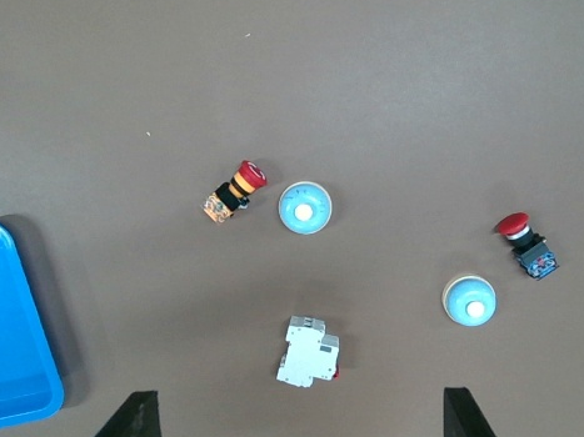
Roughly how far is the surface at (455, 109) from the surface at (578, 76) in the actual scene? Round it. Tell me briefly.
Around 15 centimeters.
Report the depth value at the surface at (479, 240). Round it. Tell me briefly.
Approximately 58 centimeters.
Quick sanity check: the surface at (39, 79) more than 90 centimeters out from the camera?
no
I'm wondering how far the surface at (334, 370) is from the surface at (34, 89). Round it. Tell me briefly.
About 50 centimeters apart.
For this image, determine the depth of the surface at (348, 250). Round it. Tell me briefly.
Maybe 60 centimeters.
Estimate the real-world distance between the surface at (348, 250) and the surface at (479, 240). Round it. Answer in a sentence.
It's about 16 centimeters.
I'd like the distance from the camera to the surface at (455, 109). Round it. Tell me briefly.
Roughly 56 centimeters.
